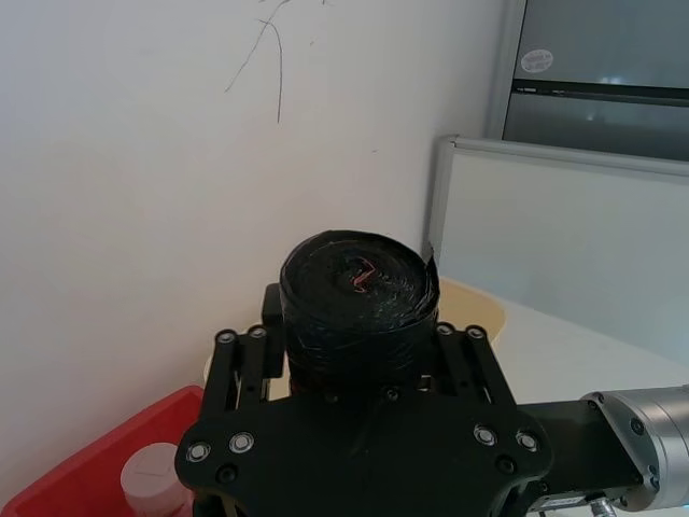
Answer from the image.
Prompt: How far does point (353, 60) lie from the point of view of this shot (cm)?
Response: Approximately 57.9 centimetres.

Prompt: What's the distance from my viewpoint to point (460, 46) (cm)?
Response: Approximately 82.6 centimetres.

Prompt: farther from camera: point (80, 68) or point (143, 424)?
Response: Point (143, 424).

